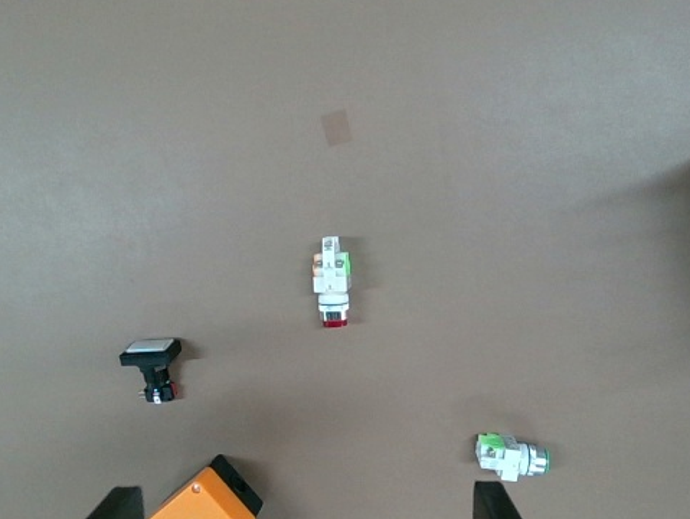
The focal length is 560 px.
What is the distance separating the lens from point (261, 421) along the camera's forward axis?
0.558 meters

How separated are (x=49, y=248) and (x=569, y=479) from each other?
56.6 centimetres

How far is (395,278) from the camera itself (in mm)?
531

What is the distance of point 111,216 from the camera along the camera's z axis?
558 mm

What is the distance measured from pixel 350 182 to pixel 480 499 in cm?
41.4

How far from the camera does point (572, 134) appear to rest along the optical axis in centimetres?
50.2

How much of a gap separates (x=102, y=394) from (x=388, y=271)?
0.323 m

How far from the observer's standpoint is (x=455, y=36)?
1.664 ft

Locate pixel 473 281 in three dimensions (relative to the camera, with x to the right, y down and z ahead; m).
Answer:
(0.120, 0.021, 0.523)

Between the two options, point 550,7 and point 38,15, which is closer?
point 550,7

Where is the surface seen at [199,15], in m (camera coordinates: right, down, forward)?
(-0.136, -0.228, 0.531)

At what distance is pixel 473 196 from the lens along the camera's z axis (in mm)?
517

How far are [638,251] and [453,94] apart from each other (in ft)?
0.724

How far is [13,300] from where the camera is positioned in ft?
1.893

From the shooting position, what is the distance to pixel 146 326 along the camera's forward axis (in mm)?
563

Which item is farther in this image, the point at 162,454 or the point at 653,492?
the point at 162,454

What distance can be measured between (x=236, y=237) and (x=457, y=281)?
0.216m

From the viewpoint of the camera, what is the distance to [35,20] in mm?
550

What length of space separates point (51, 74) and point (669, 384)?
0.661 metres

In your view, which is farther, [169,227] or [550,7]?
[169,227]

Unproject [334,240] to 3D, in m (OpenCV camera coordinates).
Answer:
(-0.009, -0.017, 0.511)
